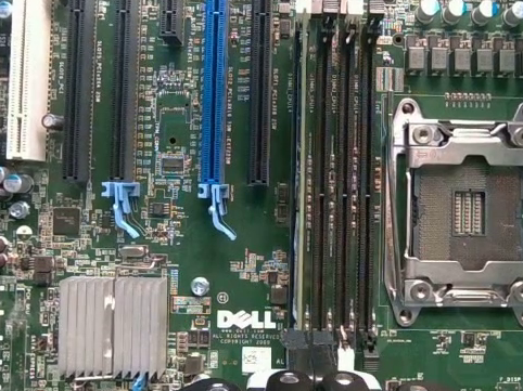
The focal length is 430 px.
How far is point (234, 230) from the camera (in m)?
0.196
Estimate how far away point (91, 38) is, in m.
0.194
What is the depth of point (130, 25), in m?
0.192
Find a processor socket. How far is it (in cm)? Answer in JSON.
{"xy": [470, 204], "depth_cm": 19.5}
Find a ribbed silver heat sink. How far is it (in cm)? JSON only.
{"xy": [113, 324], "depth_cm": 18.7}
